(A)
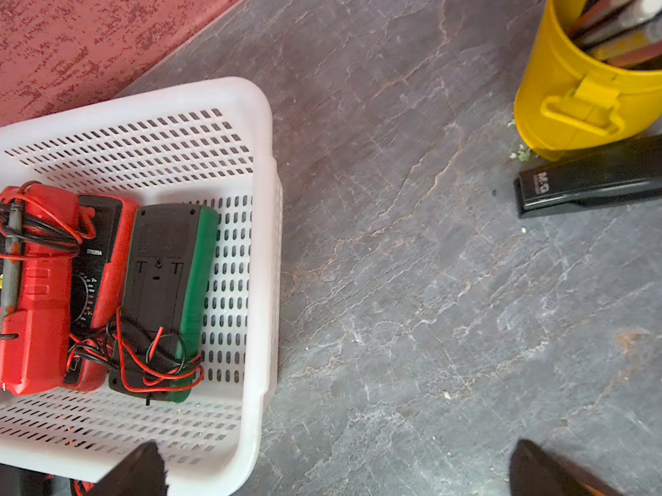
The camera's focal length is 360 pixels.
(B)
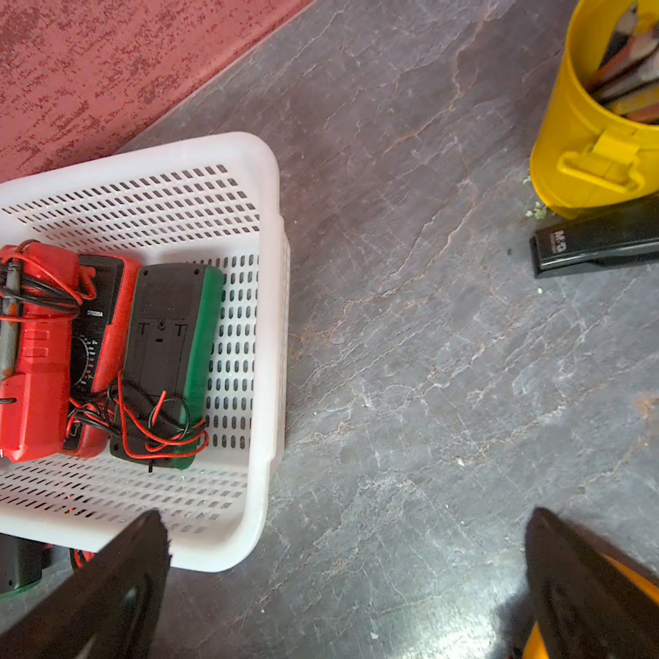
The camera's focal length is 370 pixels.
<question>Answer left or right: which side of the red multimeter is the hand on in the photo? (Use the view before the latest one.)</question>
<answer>right</answer>
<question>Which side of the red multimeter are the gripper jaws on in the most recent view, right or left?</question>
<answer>right</answer>
